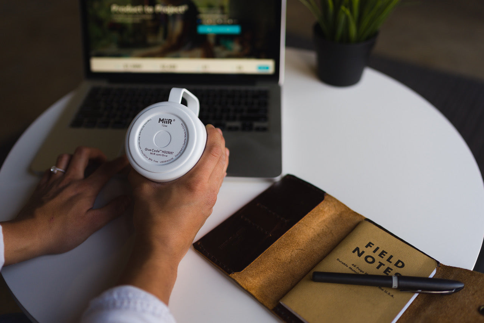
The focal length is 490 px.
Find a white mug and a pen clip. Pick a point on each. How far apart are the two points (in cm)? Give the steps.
White mug: pixel (166, 138), depth: about 49.5 cm
Pen clip: pixel (432, 291), depth: about 46.1 cm
Difference in the image plane: about 29.2 cm
Depth difference = 49.5 - 46.1 = 3.4 cm
Distance = sqrt(difference in the image plane^2 + depth difference^2) = sqrt(29.2^2 + 3.4^2) = 29.4 cm
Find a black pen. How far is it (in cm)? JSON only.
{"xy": [392, 281], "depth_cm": 46.2}
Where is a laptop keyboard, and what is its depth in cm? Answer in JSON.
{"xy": [210, 107], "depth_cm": 68.8}
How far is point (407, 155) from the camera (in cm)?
63.6
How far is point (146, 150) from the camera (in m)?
0.493
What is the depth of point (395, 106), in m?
0.724
